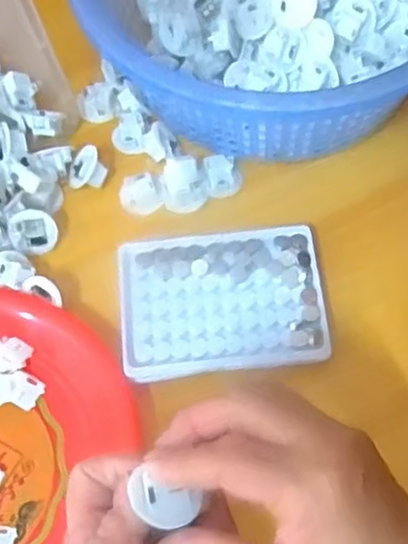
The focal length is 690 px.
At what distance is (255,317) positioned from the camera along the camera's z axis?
444 mm

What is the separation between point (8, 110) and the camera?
1.680 ft

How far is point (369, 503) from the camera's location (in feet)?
0.841

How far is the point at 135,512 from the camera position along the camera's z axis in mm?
285

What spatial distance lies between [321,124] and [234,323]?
140 millimetres

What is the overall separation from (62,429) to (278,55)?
0.987 feet

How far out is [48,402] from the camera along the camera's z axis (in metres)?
0.438

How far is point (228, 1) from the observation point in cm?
54.3

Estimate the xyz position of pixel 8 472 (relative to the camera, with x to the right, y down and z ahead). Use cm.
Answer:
(-11.9, 12.3, 41.4)

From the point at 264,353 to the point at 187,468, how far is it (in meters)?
0.164

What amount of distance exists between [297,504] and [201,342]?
0.633 ft

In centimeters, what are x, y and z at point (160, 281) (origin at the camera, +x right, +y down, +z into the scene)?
(-2.9, 0.7, 46.3)

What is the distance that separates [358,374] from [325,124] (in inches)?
6.45

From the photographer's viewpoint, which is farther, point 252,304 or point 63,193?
point 63,193

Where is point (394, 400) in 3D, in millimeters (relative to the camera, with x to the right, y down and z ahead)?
(122, 83, 427)

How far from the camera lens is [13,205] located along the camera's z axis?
19.05 inches

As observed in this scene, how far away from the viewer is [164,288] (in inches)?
18.12

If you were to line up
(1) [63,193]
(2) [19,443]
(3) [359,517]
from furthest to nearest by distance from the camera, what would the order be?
(1) [63,193], (2) [19,443], (3) [359,517]

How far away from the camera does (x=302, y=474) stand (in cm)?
25.3

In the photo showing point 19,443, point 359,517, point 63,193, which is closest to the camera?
point 359,517

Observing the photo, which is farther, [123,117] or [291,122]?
[123,117]

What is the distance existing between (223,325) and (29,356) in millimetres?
127

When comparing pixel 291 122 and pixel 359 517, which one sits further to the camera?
pixel 291 122
